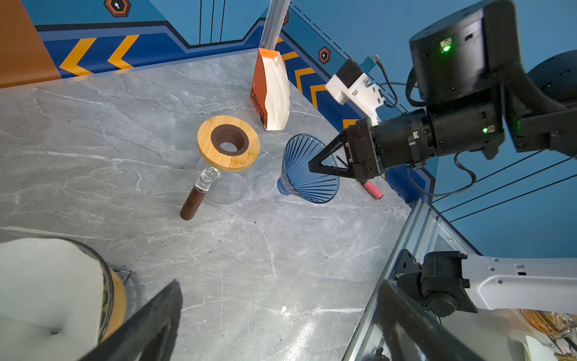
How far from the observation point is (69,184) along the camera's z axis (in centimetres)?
32.3

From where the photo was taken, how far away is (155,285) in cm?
30.1

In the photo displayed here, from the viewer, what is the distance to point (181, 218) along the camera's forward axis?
1.176 ft

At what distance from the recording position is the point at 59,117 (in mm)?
365

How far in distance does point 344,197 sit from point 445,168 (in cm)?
30.7

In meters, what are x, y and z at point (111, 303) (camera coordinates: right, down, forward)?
(-0.129, 0.091, 0.153)

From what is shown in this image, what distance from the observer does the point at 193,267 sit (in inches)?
12.99

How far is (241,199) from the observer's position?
419 millimetres

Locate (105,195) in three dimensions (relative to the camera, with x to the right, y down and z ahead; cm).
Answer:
(-29.0, 3.0, 33.4)

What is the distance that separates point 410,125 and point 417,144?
2.1cm

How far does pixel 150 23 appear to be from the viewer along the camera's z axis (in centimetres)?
46.7

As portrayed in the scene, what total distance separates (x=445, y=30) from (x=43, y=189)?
53.6 cm

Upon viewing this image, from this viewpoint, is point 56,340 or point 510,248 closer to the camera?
point 56,340

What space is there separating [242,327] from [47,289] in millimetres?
242

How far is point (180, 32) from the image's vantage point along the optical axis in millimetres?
529

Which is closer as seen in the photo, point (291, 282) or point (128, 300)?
point (128, 300)
